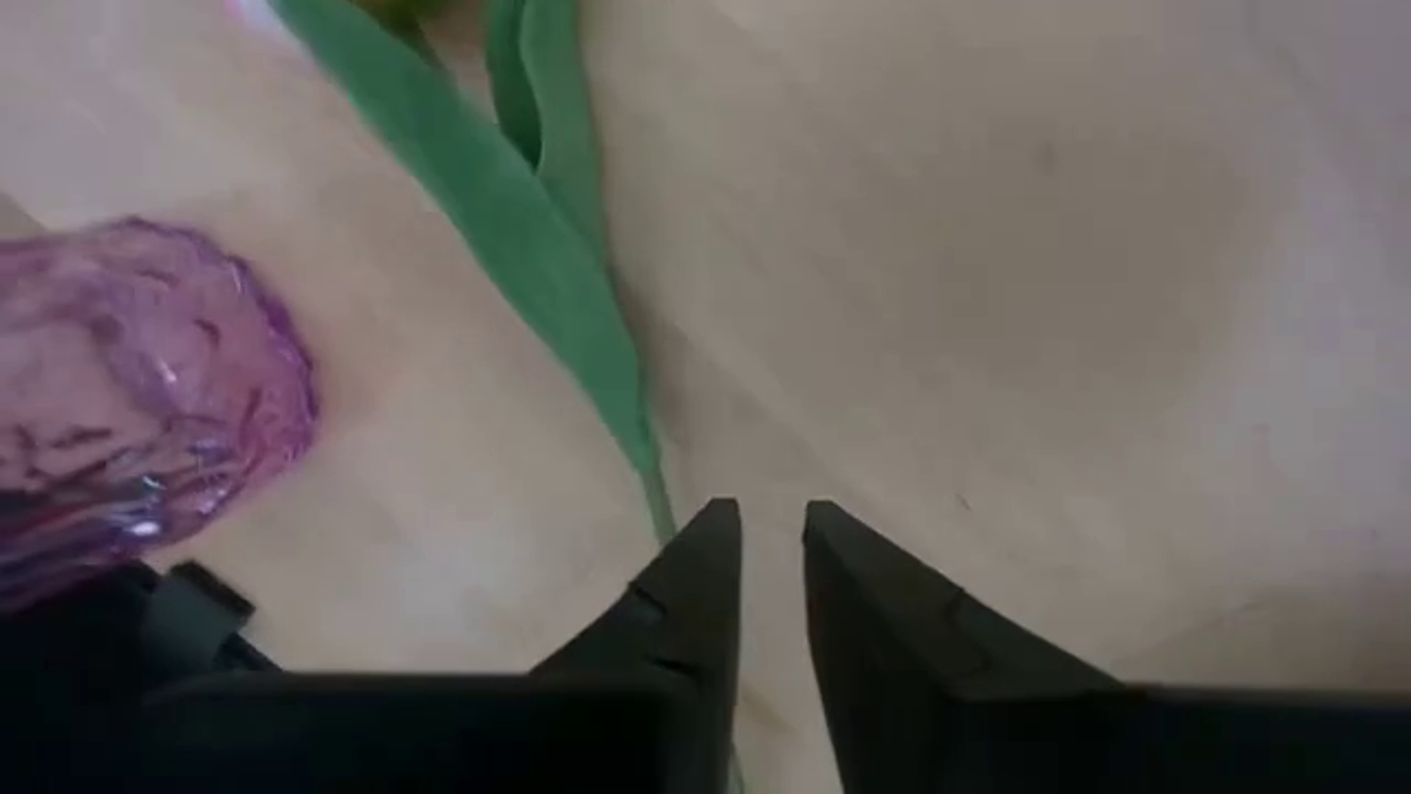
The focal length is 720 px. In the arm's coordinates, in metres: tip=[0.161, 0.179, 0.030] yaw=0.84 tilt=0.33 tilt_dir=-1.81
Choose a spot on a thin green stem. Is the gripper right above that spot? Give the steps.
Thin green stem: at (655, 490)
Spot straight below the gripper: (817, 408)
Error right in the image ~ -0.032 m
Error up in the image ~ -0.024 m
Image right, in the arm's axes = (cos(yaw), sin(yaw)) = (cos(0.84), sin(0.84)) = (0.667, 0.745)
Image up, in the arm's axes = (-sin(yaw), cos(yaw)) = (-0.745, 0.667)
Move = error right * image right + error up * image up = -0.032 * (0.667, 0.745) + (-0.024) * (-0.745, 0.667) = (-0.003, -0.040) m
Goal = tip + move = (0.161, 0.179) + (-0.003, -0.040) = (0.158, 0.139) m
Length of the move = sqrt((-0.003)**2 + (-0.040)**2) = 0.040 m
Lined up (within 0.02 m)? 0.040 >= 0.02, so no
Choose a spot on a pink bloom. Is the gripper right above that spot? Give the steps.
Pink bloom: at (133, 398)
Spot straight below the gripper: (817, 408)
Error right in the image ~ -0.130 m
Error up in the image ~ 0.001 m
Image right, in the arm's axes = (cos(yaw), sin(yaw)) = (cos(0.84), sin(0.84)) = (0.667, 0.745)
Image up, in the arm's axes = (-sin(yaw), cos(yaw)) = (-0.745, 0.667)
Move = error right * image right + error up * image up = -0.130 * (0.667, 0.745) + 0.001 * (-0.745, 0.667) = (-0.087, -0.096) m
Goal = tip + move = (0.161, 0.179) + (-0.087, -0.096) = (0.074, 0.083) m
Length of the move = sqrt((-0.087)**2 + (-0.096)**2) = 0.130 m
Lined up (within 0.02 m)? 0.130 >= 0.02, so no
